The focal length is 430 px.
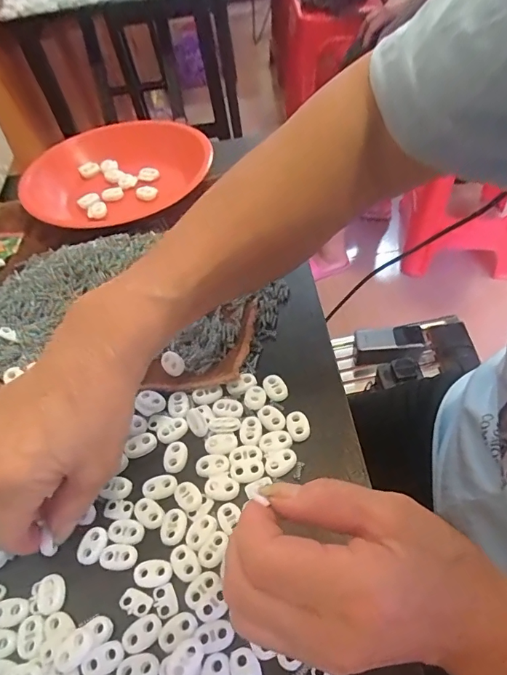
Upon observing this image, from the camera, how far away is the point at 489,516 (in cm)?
28.8

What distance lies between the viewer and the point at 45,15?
1057 millimetres

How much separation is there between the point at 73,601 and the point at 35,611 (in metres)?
0.023

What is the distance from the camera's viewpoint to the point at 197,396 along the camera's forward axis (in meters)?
0.320

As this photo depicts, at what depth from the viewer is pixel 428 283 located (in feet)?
4.747

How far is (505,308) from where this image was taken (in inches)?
54.82

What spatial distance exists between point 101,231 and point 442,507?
0.398 meters

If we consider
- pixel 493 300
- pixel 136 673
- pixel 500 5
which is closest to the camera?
pixel 136 673

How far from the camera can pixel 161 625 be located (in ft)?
0.721

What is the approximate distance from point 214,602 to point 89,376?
0.142m

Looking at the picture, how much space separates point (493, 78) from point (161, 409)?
0.892 ft

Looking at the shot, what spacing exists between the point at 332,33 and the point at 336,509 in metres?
2.008

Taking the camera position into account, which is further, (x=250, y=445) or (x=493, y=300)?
(x=493, y=300)

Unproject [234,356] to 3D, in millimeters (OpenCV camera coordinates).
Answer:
(-13, 19, 329)

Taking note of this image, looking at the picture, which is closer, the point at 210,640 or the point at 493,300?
the point at 210,640

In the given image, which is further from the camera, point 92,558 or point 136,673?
point 92,558

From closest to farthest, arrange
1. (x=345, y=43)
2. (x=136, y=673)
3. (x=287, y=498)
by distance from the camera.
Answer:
(x=287, y=498) < (x=136, y=673) < (x=345, y=43)

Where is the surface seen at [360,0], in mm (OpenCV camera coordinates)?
(400, -1179, 1806)

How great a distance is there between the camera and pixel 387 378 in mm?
793

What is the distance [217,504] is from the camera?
0.266 m

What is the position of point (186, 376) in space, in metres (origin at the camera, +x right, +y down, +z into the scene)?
(-0.050, 0.034, 0.333)

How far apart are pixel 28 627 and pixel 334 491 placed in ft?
0.650

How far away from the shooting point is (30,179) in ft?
1.693
